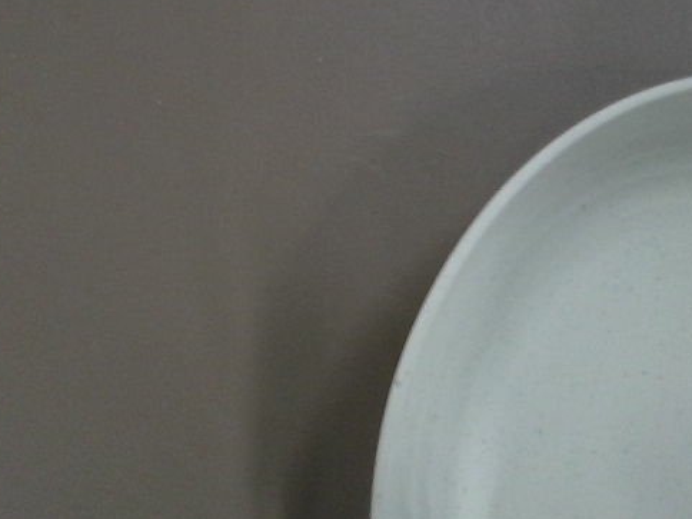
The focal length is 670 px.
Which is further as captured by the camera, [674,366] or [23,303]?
[674,366]

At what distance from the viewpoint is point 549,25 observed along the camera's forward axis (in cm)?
17.8

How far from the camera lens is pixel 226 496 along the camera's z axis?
0.515ft

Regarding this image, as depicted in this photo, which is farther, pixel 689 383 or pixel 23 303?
pixel 689 383

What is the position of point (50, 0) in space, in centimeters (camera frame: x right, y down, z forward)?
(-7.0, -6.1, 15.6)

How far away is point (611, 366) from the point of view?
6.67 inches

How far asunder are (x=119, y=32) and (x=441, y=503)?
0.135m

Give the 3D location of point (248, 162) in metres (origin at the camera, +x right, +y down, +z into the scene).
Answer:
(-0.024, -0.024, 0.162)

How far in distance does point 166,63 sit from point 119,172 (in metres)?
0.029

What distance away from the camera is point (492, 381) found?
0.162 meters

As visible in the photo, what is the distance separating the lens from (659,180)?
0.554ft

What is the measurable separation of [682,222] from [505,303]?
5.6cm

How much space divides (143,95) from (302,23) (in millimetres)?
43

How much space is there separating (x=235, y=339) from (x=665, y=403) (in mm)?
111

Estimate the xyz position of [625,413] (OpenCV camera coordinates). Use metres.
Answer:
(0.071, 0.039, 0.169)

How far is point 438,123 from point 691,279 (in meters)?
0.078

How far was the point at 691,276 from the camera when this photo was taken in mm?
175

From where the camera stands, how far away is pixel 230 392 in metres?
0.158

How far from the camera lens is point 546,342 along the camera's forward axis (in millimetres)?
167

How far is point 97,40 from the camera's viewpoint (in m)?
0.157
